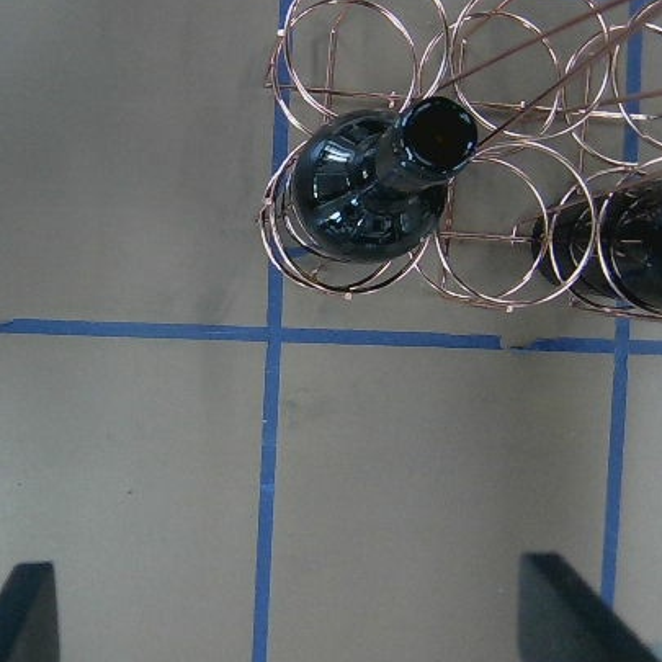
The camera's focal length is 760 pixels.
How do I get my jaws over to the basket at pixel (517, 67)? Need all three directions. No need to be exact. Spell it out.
Right by one hundred eighty-two millimetres / up by one hundred seventy-nine millimetres / forward by three hundred sixty-four millimetres.
